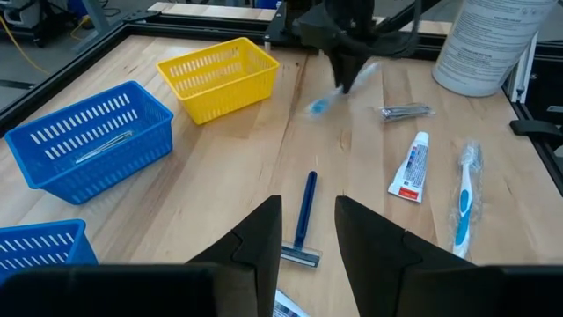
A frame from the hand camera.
the dark blue razor at (303, 216) or the point at (359, 103) farther away - the point at (359, 103)
the point at (461, 52) depth estimate - 42 cm
nearer to lens (the point at (122, 240) / the point at (120, 96)) - the point at (122, 240)
the point at (120, 106) depth (from camera) - 39 cm
viewer distance to the point at (161, 259) - 28 cm
